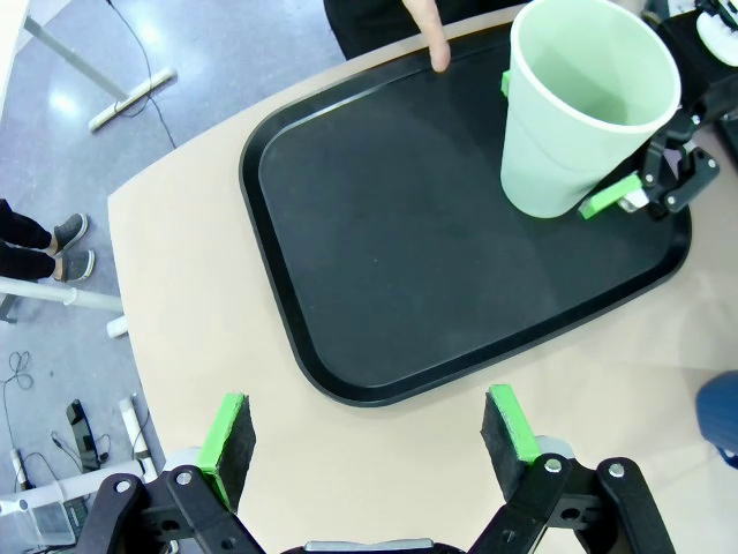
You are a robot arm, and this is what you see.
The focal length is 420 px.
sensor-to-point at 107,317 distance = 139.1 cm
sensor-to-point at 226,429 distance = 11.2 cm
sensor-to-point at 702,436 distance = 25.3 cm
sensor-to-point at 225,24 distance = 151.8 cm
sensor-to-point at 337,209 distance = 33.4 cm
sensor-to-point at 189,287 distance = 35.2 cm
